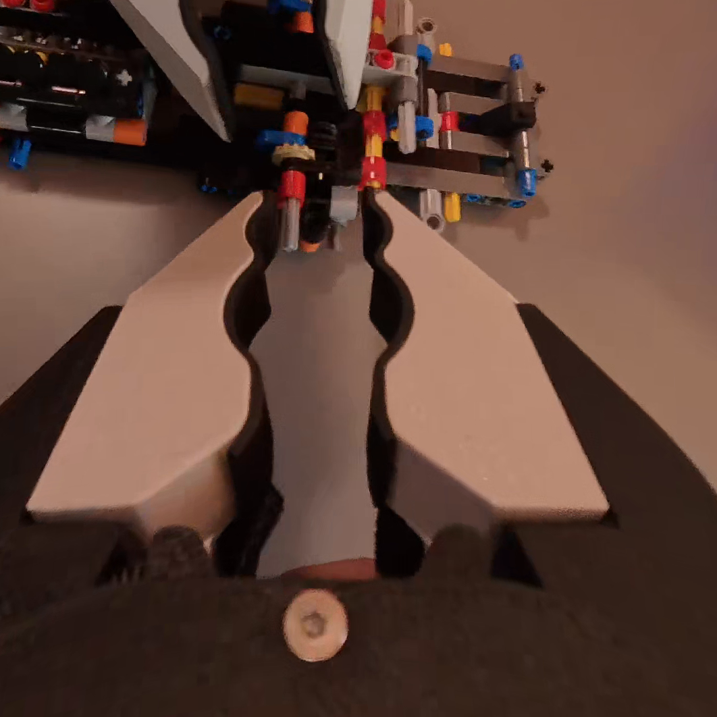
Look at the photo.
- more distant: pixel [102, 686] or the model located at [24, 77]: model located at [24, 77]
- distance camera to pixel [549, 697] (inches): 2.1
- camera-to-pixel [577, 582] distance (inches): 2.5
